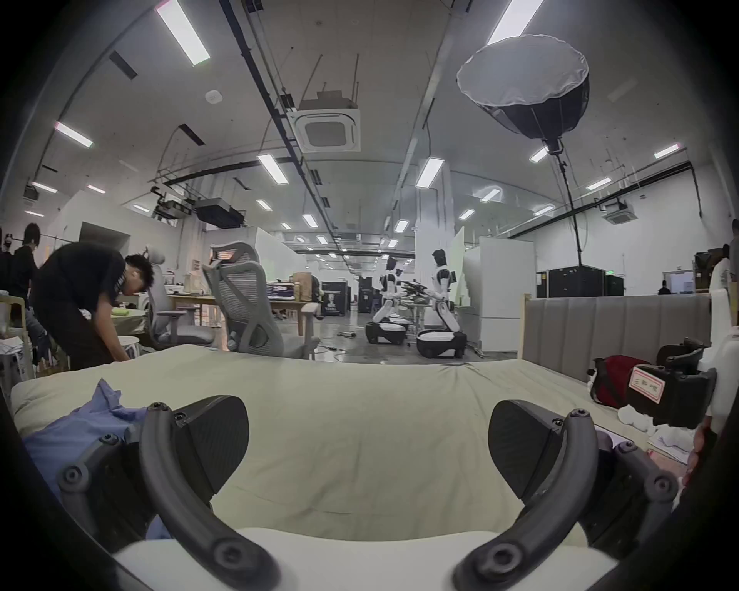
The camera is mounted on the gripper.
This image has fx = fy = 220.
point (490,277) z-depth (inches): 115.4
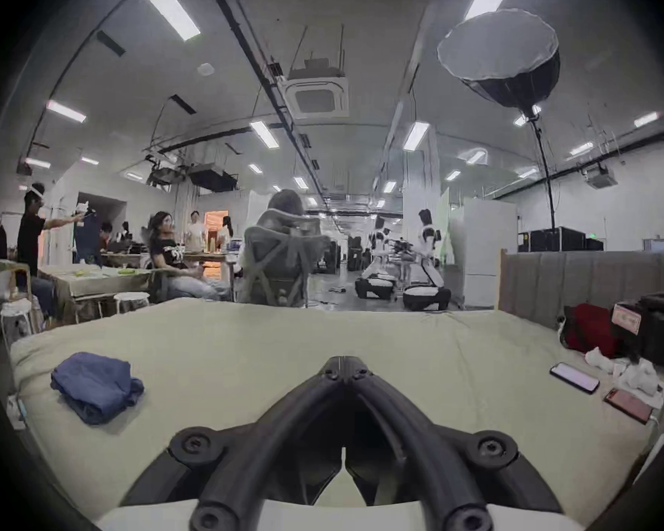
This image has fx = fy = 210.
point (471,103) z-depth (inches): 148.1
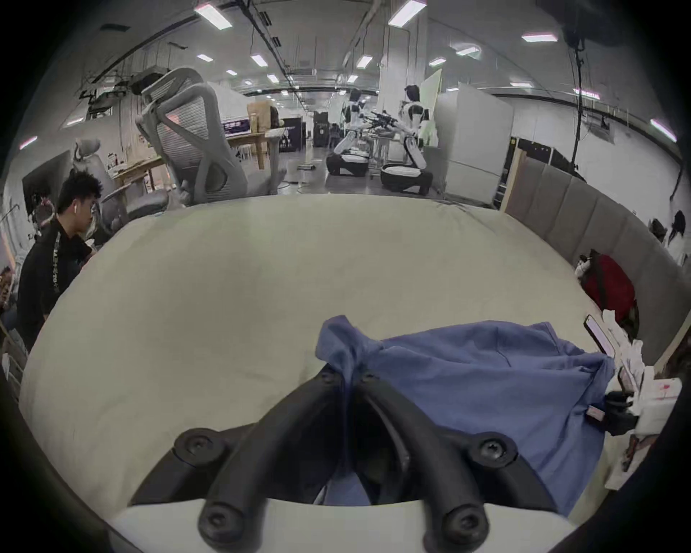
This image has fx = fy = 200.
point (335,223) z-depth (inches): 21.6
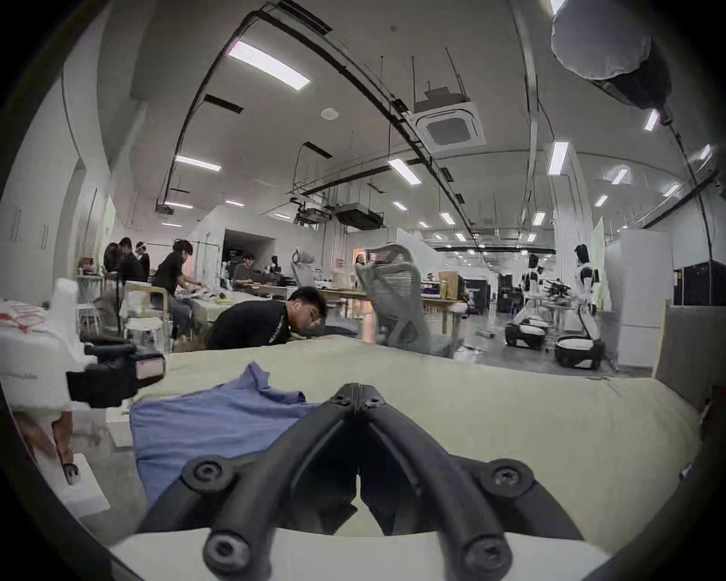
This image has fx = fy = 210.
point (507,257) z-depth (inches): 284.9
